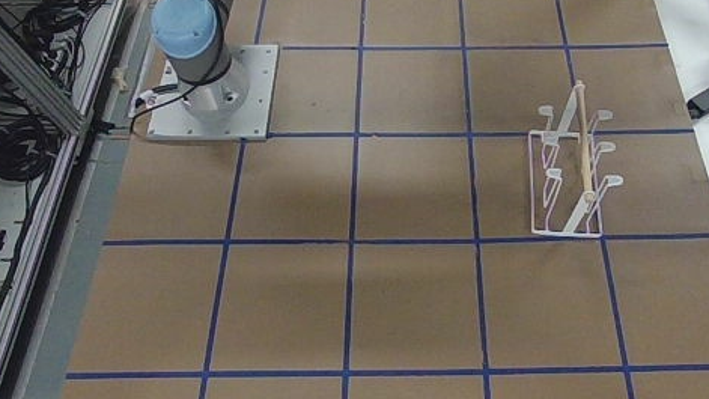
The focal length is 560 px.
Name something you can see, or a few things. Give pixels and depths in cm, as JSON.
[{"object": "white cup rack", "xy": [568, 188], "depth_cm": 110.7}]
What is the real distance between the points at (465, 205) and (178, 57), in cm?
62.1
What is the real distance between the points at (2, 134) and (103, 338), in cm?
136.8
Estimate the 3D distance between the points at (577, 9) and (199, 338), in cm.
109.8
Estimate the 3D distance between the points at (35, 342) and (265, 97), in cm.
125.3
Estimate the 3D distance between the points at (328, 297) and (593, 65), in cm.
77.7
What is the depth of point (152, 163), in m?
1.15
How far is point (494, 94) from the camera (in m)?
1.23
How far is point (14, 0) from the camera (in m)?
2.29
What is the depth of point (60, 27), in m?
2.18
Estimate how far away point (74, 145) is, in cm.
195.0
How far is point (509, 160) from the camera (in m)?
1.15
